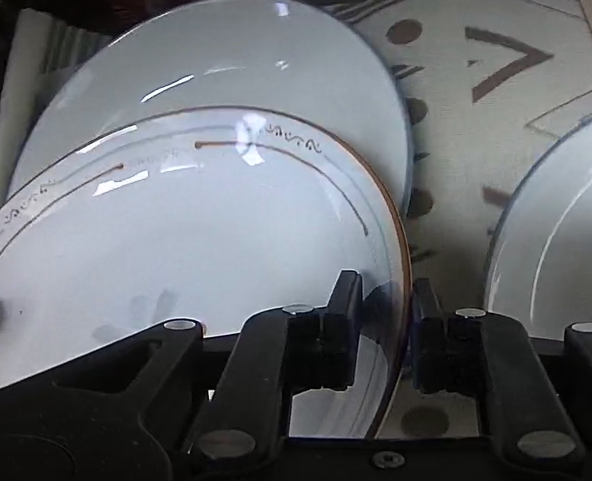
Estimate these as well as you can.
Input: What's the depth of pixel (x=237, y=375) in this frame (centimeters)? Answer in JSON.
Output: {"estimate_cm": 7.8}
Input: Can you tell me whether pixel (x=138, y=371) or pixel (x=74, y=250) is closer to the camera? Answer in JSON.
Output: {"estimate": "pixel (x=138, y=371)"}
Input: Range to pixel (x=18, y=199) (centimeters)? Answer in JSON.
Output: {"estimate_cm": 20.5}
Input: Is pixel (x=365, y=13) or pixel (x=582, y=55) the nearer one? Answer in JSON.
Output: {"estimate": "pixel (x=582, y=55)"}
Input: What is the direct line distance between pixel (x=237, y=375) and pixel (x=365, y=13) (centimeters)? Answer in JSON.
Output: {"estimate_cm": 23.3}
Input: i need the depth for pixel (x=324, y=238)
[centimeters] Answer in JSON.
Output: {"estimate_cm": 17.7}
